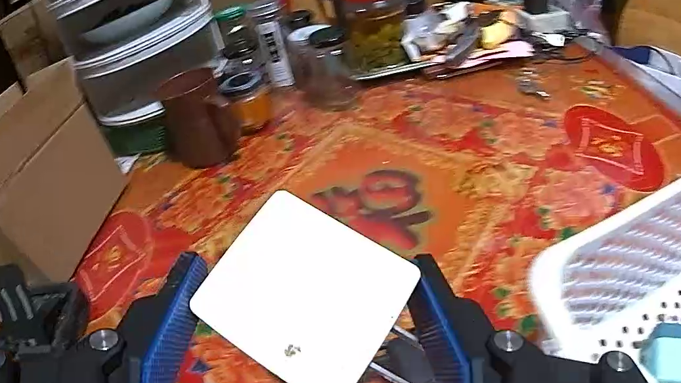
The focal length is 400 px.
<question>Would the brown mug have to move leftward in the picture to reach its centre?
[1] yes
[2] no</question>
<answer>[2]</answer>
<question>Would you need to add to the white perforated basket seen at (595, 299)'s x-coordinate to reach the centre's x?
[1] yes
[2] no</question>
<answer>[2]</answer>
